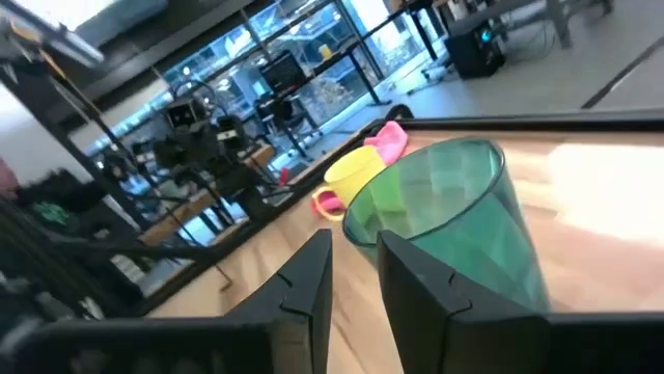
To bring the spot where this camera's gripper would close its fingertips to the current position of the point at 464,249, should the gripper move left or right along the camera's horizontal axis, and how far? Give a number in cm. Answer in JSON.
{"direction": "right", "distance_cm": 4.6}

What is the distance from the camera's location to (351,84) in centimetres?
476.7

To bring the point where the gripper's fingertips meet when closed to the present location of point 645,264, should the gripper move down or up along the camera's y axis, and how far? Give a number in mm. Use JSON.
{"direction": "down", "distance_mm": 37}

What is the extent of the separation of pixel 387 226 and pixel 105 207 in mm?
2309

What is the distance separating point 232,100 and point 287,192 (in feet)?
13.115

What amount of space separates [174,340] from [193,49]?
4.807m

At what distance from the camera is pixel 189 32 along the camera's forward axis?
4.137 meters

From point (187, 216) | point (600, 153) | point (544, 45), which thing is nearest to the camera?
point (600, 153)

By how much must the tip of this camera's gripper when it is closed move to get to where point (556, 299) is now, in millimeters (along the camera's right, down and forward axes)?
(160, 68, 143)

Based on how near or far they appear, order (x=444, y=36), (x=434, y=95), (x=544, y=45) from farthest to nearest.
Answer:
(x=434, y=95), (x=444, y=36), (x=544, y=45)

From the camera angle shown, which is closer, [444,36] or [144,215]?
[144,215]

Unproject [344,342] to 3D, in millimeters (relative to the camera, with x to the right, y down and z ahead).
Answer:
(14, 158, 340)

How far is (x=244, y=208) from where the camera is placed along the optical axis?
749 millimetres

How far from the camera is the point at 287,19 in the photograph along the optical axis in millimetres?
4349

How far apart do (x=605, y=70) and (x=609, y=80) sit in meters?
0.181

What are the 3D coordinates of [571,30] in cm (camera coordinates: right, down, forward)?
(222.5, -143.0, 309.3)

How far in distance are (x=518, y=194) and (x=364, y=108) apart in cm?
464.4

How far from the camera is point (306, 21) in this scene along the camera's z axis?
4400 mm

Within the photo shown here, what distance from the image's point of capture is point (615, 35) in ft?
8.262

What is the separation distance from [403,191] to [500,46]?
401.0 cm

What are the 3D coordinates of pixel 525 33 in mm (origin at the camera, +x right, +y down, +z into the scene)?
(2020, -1570, 3470)

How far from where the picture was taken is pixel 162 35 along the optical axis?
13.349 ft

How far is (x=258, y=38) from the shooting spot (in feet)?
14.169

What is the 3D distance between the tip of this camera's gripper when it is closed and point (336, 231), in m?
0.446

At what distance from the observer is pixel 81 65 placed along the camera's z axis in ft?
12.856

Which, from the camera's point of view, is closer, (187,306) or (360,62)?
(187,306)

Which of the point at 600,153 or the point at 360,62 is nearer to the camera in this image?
the point at 600,153
